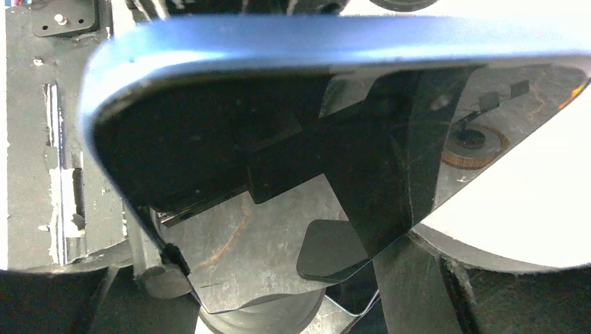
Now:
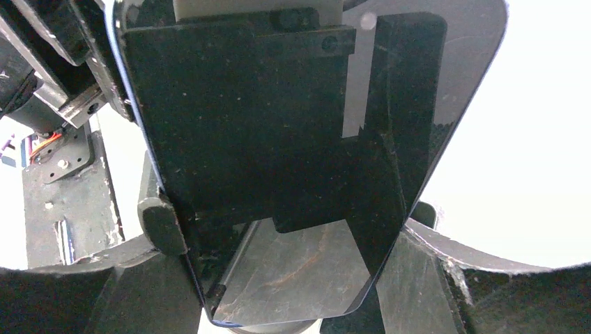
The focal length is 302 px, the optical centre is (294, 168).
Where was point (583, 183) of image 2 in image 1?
[566, 220]
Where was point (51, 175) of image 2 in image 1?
[44, 27]
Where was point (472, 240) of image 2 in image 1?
[456, 237]
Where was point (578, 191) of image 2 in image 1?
[559, 225]
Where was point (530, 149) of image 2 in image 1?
[539, 176]
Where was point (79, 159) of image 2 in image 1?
[80, 20]
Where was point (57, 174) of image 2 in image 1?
[51, 29]
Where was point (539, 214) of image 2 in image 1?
[520, 234]
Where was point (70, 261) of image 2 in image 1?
[57, 131]
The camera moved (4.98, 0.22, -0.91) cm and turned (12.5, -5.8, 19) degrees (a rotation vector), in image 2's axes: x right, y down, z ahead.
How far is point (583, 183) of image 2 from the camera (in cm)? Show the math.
Match in image 1: (566, 220)
Lens distortion: small
With the camera's turn undone = (566, 220) rotated by (-12.5, 5.8, -19) degrees = (651, 187)
Disparity in x = 651 - 583 = 68 px
Pixels from centre = 651 - 294 = 357 px
Depth = (focal length * move right - pixels from centre * move ahead) / disparity = (302 * 4.98 - 357 * (-0.91)) / 68 = (1503.96 - (-324.87)) / 68 = 1828.83 / 68 = 26.9 cm
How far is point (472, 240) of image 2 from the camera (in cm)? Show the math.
Match in image 1: (456, 237)
Lens distortion: small
With the camera's turn undone = (456, 237) rotated by (-12.5, 5.8, -19) degrees = (536, 246)
Disparity in x = 536 - 472 = 64 px
Pixels from centre = 536 - 294 = 242 px
Depth = (focal length * move right - pixels from centre * move ahead) / disparity = (302 * 4.98 - 242 * (-0.91)) / 64 = (1503.96 - (-220.22)) / 64 = 1724.18 / 64 = 26.9 cm
